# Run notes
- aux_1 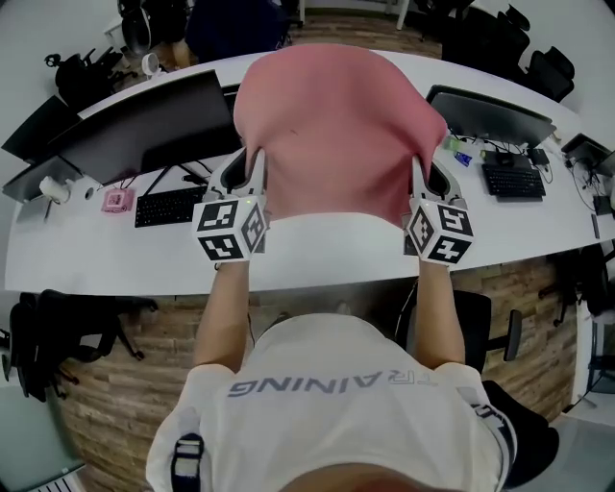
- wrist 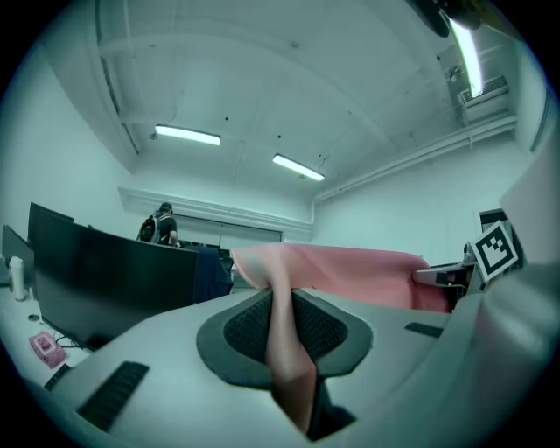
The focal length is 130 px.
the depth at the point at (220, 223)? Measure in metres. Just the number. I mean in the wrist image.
3.36
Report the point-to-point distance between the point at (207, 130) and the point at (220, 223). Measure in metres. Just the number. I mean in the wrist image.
2.24
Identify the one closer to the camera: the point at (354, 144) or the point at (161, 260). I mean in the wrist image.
point at (161, 260)
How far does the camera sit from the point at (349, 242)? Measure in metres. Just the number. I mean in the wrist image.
2.92
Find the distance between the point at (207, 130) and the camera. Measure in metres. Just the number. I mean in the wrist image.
2.21
